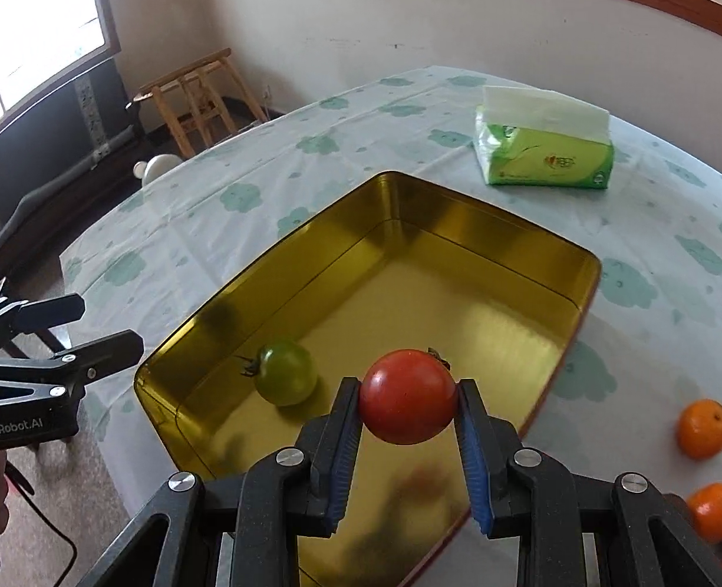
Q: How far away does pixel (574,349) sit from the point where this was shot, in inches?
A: 7.9 in
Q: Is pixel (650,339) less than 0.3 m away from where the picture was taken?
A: yes
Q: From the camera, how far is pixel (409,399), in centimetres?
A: 10.2 cm
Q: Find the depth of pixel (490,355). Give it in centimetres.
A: 20.9 cm
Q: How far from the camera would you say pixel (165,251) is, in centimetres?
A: 32.9 cm
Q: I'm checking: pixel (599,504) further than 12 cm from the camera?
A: no
